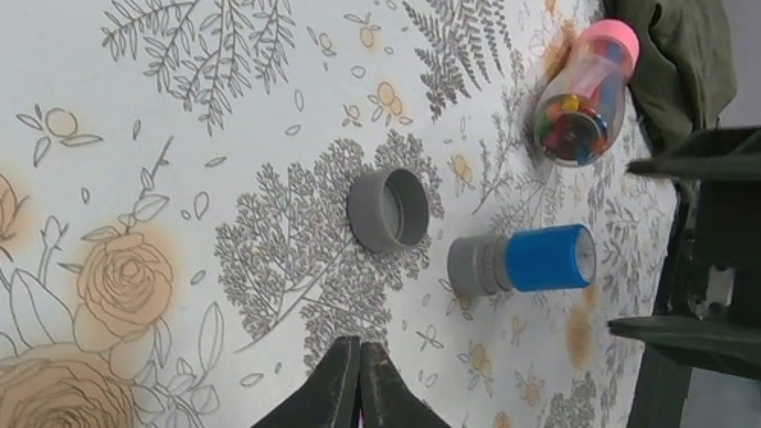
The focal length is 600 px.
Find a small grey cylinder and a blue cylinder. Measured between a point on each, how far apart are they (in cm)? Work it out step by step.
Small grey cylinder: at (388, 214), depth ≈ 24.0 cm
Blue cylinder: at (548, 259), depth ≈ 24.9 cm
Gap across the image ≈ 6.9 cm
Depth gap = 24.9 - 24.0 = 0.9 cm
Total distance = √(gap across the image² + depth gap²) = √(6.9² + 0.9²) = 7.0 cm
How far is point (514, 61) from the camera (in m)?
0.349
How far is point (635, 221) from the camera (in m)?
0.500
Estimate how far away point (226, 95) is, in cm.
19.1
